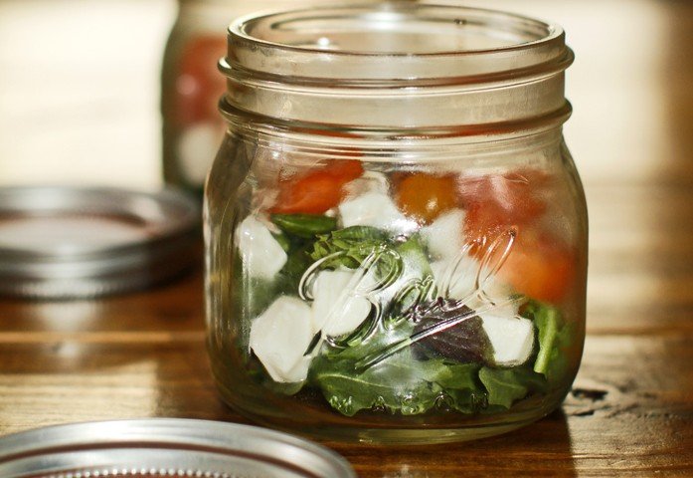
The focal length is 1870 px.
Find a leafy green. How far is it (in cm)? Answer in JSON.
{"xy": [378, 386], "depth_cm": 45.6}
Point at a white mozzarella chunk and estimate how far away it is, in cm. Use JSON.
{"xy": [283, 339], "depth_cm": 46.1}
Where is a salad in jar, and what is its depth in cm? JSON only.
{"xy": [406, 288], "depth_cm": 45.5}
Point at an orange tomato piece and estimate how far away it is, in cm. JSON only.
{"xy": [316, 188], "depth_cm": 46.4}
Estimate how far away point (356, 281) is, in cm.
45.6
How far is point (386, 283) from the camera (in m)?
0.46
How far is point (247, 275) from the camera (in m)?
0.47
